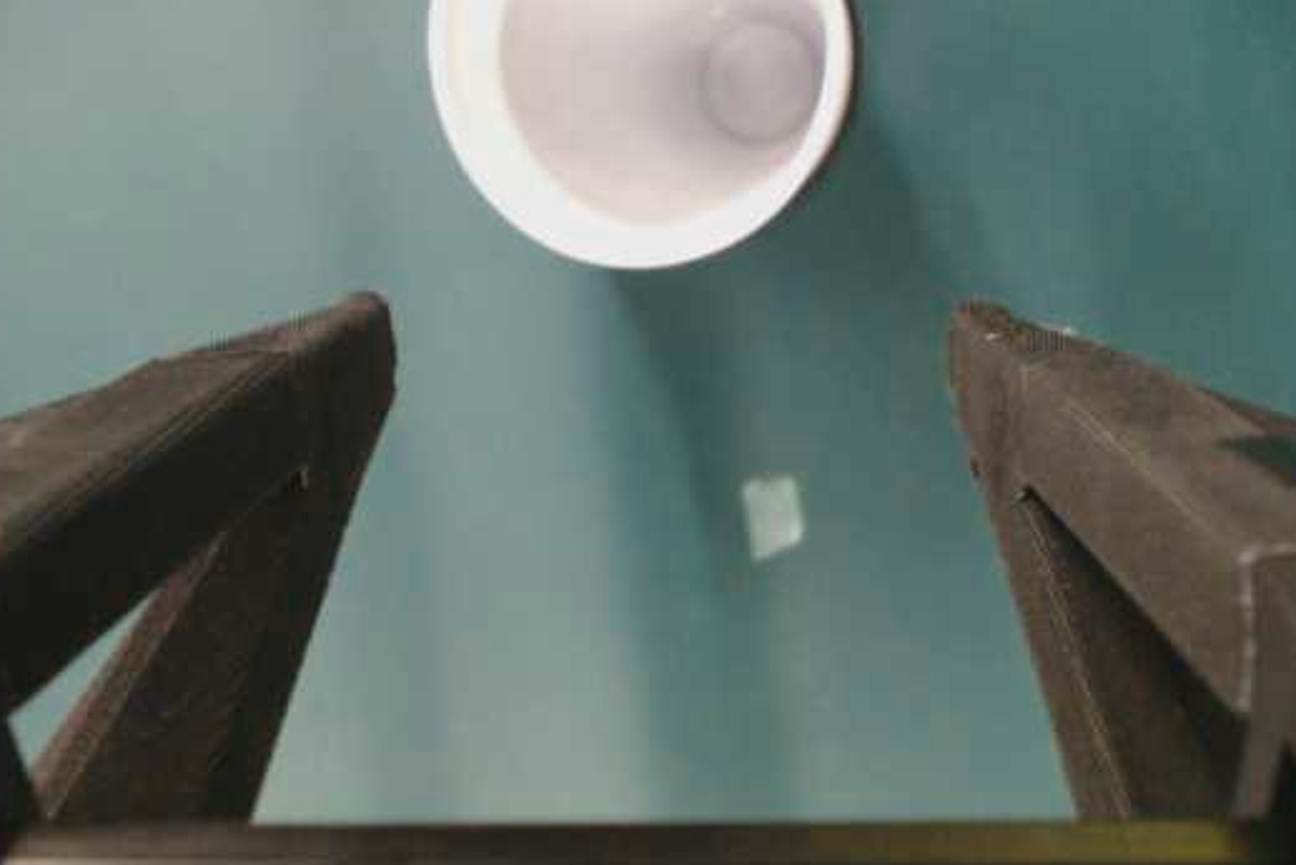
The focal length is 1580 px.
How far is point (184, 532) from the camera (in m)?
0.086
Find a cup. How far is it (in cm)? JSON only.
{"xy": [642, 41], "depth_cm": 32.5}
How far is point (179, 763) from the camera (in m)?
0.094
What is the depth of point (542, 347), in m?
0.363
